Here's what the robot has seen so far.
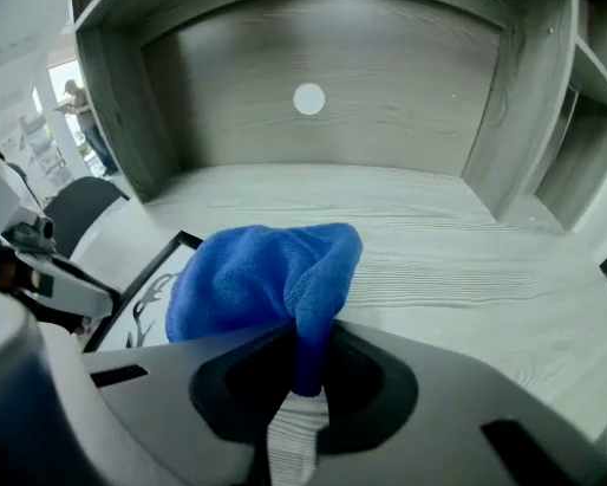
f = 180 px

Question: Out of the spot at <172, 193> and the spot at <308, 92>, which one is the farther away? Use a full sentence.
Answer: Depth comparison of the spot at <172, 193> and the spot at <308, 92>: the farther is the spot at <172, 193>.

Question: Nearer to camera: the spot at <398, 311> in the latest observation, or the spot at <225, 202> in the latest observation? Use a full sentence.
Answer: Looking at the spot at <398, 311> in the latest observation and the spot at <225, 202> in the latest observation, the camera sits closer to the spot at <398, 311> in the latest observation.

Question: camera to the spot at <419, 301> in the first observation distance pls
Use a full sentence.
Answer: Measured from the camera, the spot at <419, 301> in the first observation is 0.136 metres away.

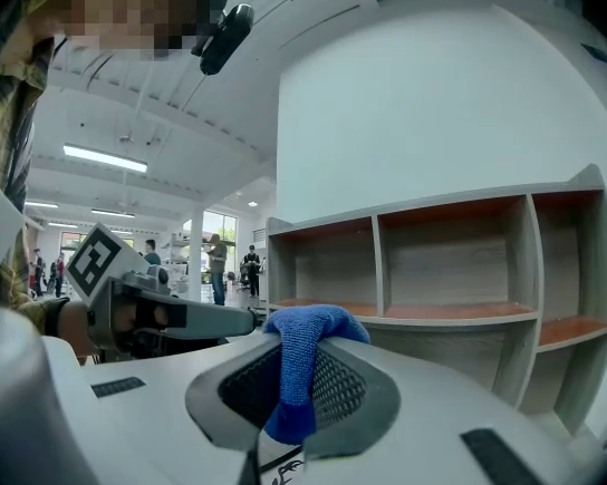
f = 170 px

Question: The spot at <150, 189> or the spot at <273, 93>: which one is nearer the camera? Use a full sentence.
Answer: Of the spot at <150, 189> and the spot at <273, 93>, the shallower in depth is the spot at <273, 93>.

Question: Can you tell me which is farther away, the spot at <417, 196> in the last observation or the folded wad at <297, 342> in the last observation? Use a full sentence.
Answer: Checking the spot at <417, 196> in the last observation against the folded wad at <297, 342> in the last observation, the farther from the camera turns out to be the spot at <417, 196> in the last observation.

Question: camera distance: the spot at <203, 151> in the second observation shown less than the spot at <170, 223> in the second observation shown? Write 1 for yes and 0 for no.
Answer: 1

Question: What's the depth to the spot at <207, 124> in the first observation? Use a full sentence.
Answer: In camera coordinates, the spot at <207, 124> in the first observation has a depth of 0.277 metres.

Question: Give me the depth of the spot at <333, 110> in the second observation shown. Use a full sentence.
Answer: By my estimate, the spot at <333, 110> in the second observation shown is 0.571 metres from the camera.

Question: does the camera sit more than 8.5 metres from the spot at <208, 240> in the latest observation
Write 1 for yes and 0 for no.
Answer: 0

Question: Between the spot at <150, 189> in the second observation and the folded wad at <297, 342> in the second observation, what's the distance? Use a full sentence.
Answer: The Euclidean distance from the spot at <150, 189> in the second observation to the folded wad at <297, 342> in the second observation measures 3.913 metres.

